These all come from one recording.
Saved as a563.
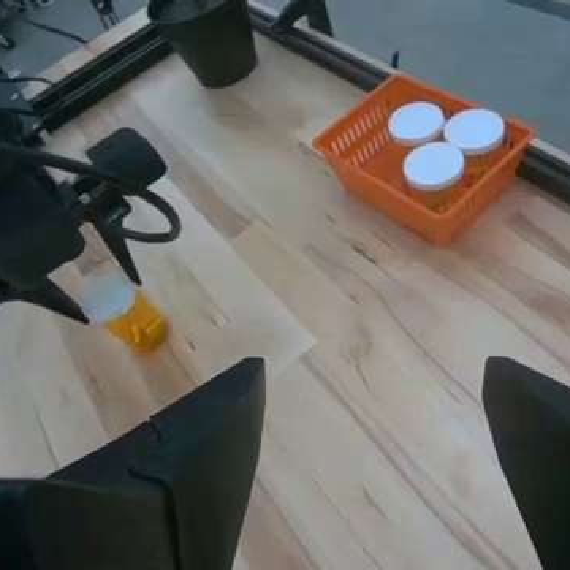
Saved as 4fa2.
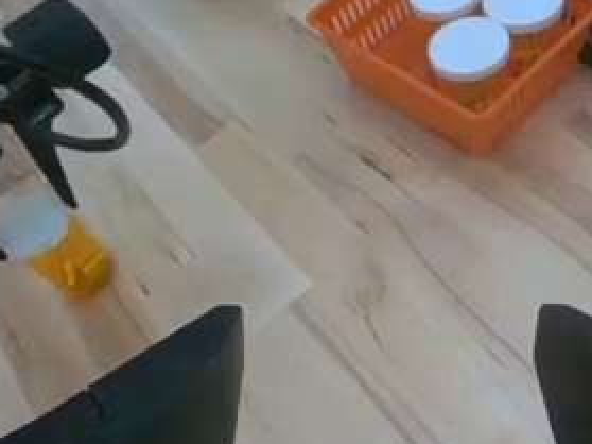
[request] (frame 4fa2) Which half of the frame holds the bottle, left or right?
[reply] right
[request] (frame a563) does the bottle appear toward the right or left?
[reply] right
